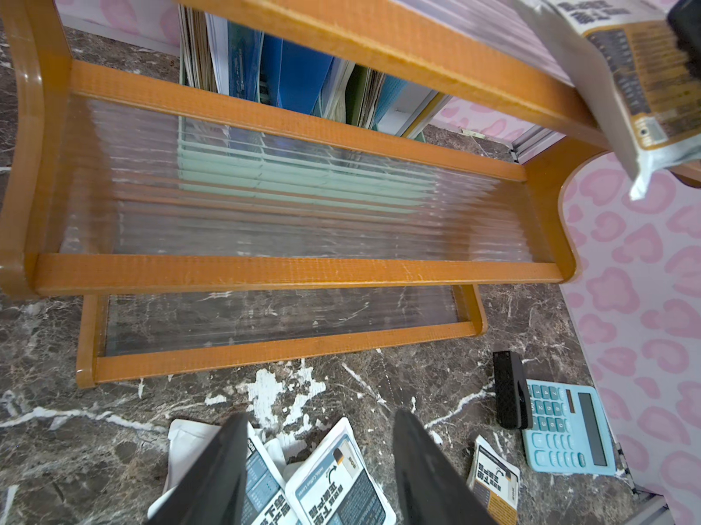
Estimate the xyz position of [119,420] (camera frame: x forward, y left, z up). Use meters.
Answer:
(0.248, 0.210, -0.135)

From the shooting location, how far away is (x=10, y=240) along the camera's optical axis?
0.122m

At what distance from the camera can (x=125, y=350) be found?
0.262 m

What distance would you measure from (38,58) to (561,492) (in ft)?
2.390

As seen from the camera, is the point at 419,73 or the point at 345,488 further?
the point at 345,488

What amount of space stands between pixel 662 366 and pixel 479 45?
0.757 m

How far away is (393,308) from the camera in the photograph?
43.3 centimetres

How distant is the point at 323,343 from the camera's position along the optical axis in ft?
1.130

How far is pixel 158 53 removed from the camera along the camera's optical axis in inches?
14.91

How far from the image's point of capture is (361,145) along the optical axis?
0.274m

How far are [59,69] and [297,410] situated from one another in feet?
1.087

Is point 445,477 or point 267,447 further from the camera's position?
point 267,447

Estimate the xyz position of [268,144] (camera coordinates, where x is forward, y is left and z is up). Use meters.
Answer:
(0.231, 0.067, 0.089)

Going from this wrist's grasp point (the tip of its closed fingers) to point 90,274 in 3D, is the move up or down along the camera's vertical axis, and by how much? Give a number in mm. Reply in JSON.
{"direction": "up", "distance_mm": 44}

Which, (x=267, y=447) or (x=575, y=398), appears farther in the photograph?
(x=575, y=398)

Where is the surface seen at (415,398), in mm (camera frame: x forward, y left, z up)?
(407, -85, -172)

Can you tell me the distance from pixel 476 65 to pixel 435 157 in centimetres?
20.7

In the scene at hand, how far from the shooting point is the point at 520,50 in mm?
160

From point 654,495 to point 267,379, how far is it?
0.772 metres

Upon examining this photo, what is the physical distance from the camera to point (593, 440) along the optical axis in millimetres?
503

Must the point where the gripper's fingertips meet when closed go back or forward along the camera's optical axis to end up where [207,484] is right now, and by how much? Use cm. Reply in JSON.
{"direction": "back", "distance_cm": 3.3}

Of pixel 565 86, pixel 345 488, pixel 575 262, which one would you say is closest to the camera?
pixel 565 86

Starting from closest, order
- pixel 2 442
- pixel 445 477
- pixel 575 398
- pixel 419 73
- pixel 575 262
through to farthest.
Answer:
pixel 445 477, pixel 419 73, pixel 2 442, pixel 575 262, pixel 575 398

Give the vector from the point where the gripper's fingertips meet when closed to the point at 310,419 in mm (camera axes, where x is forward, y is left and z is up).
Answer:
(238, 37, -117)

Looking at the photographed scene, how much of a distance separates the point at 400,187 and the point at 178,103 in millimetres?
199

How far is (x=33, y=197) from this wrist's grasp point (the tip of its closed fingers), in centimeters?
17.4

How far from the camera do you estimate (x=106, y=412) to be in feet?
0.802
